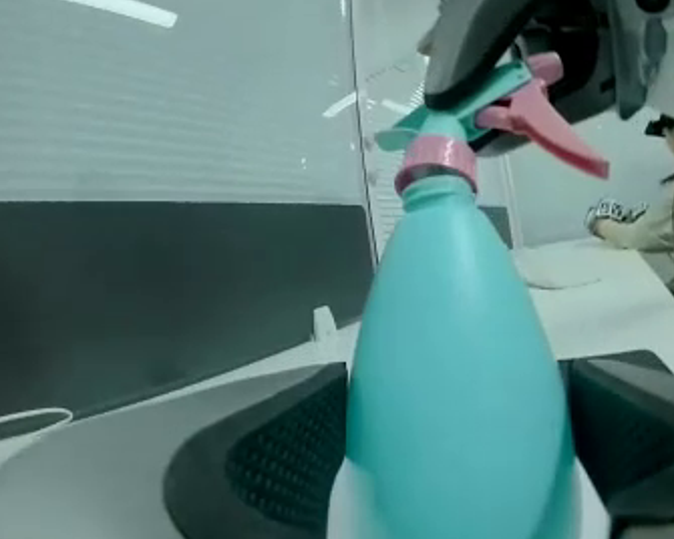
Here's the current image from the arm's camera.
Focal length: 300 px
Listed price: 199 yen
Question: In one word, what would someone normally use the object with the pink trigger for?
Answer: Spraying

Question: the spot at pixel (256, 212) further than 40 centimeters from cam
Return JSON.
Answer: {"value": true}

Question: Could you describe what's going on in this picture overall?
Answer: A teal spray bottle with a pink collar and trigger is seen close up, between dark gripper fingers. Behind it are a white surface, a dark panel and glossy glass-like panes reflecting the lights.

Question: Tell me the distance from the viewpoint to the spot at pixel (341, 294). Answer in cm. Return JSON.
Answer: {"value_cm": 64.4}

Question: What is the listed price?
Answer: 199 yen

Question: Need depth of the spot at pixel (332, 226) from the camera. Answer in cm. Return JSON.
Answer: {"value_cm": 64.0}

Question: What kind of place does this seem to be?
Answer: It looks like an indoor space with a white tabletop beside glossy partition panels.

Question: The bottle near (465, 427): more than 10 centimeters from the lens or not? Return JSON.
Answer: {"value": false}

